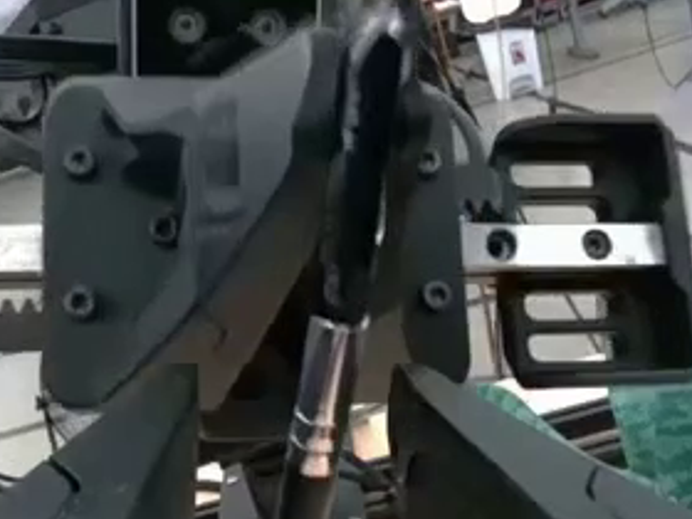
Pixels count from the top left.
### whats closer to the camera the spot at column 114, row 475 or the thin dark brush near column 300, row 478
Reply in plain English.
For the spot at column 114, row 475 versus the thin dark brush near column 300, row 478, closer to the camera is the spot at column 114, row 475.

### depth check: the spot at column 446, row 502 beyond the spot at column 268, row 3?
no

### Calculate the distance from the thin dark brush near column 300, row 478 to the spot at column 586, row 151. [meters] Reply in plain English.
The straight-line distance between the thin dark brush near column 300, row 478 and the spot at column 586, row 151 is 0.122 meters.

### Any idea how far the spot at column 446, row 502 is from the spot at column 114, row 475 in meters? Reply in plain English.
Measured in 3D, the distance from the spot at column 446, row 502 to the spot at column 114, row 475 is 0.036 meters.

